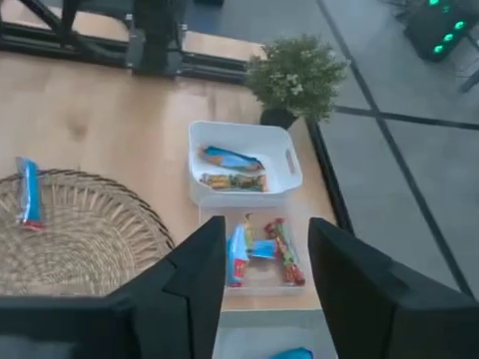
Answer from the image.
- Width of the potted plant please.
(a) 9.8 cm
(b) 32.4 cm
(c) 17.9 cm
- (c) 17.9 cm
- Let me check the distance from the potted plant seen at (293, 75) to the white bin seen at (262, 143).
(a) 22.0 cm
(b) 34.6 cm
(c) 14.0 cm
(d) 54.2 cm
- (c) 14.0 cm
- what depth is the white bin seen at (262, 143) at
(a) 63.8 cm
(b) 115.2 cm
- (a) 63.8 cm
